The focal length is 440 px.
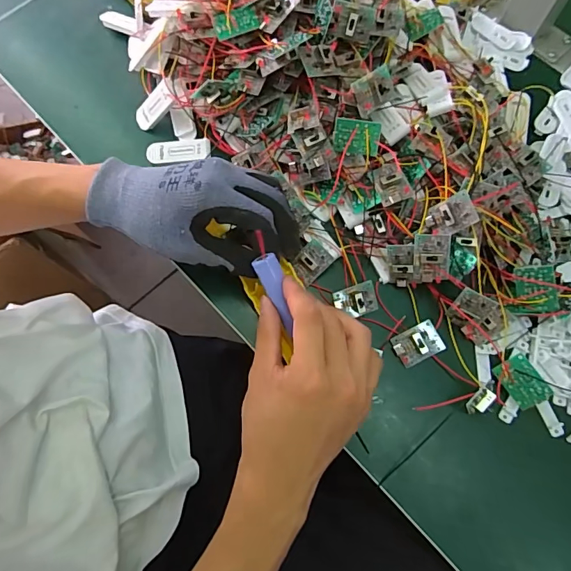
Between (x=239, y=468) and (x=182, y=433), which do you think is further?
(x=182, y=433)

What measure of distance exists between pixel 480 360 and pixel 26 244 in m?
0.642

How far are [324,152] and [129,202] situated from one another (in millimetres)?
155

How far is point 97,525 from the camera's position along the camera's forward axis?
358 millimetres

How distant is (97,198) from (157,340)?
20.6cm

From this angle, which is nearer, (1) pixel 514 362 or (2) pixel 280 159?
(1) pixel 514 362

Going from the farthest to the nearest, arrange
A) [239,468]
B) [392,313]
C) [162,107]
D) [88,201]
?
[162,107] → [392,313] → [88,201] → [239,468]

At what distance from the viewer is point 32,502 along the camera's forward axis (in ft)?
1.116

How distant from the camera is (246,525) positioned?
0.929 feet

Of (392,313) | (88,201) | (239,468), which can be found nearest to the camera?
(239,468)

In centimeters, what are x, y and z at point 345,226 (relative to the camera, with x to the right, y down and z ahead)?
(5.1, -5.0, 37.1)

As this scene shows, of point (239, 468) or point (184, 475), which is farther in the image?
point (184, 475)

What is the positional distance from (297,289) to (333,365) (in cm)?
5.9

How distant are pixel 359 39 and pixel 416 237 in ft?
0.576

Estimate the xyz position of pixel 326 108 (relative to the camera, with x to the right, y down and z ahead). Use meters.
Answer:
(0.034, -0.146, 0.359)

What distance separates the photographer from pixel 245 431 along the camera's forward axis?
0.293 meters

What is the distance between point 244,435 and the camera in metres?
0.293

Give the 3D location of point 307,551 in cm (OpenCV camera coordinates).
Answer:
(1.8, 21.7, 35.7)

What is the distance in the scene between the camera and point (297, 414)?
0.266 metres

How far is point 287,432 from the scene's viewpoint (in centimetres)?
27.3

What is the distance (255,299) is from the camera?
0.353 metres

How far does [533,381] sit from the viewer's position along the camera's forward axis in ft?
1.036

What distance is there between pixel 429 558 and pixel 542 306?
214mm
